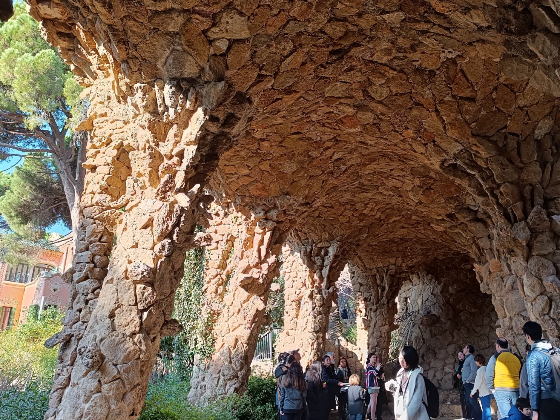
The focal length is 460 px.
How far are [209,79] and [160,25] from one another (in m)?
0.53

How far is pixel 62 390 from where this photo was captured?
11.8 feet

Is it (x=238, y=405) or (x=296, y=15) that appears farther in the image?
(x=238, y=405)

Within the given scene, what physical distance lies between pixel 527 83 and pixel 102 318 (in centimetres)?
437

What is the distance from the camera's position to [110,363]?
328 centimetres

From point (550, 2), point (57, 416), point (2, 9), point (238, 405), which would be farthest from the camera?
point (238, 405)

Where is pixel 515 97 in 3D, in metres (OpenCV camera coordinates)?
(2.36, -1.13, 4.53)

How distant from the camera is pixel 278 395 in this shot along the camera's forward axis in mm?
5636

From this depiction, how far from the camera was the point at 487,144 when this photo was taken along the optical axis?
4.79 meters

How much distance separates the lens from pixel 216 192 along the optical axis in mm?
7014

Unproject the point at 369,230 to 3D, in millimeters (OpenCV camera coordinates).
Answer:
(1822, 412, 9186)

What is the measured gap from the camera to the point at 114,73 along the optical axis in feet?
12.9

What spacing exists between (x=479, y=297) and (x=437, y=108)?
9.52 m

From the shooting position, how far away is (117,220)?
4.62 metres

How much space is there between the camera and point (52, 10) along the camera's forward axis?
3.58 meters

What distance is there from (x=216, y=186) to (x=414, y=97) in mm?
3214

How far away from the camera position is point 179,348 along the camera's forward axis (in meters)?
9.47

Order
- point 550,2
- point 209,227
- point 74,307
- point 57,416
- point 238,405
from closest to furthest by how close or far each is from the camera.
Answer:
point 550,2 < point 57,416 < point 74,307 < point 238,405 < point 209,227

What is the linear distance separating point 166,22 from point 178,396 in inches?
199

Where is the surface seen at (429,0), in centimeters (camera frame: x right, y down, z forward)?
(114, -160, 349)

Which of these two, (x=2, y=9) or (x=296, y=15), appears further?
(x=296, y=15)

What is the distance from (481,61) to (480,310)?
10.1m

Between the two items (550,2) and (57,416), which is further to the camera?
(57,416)
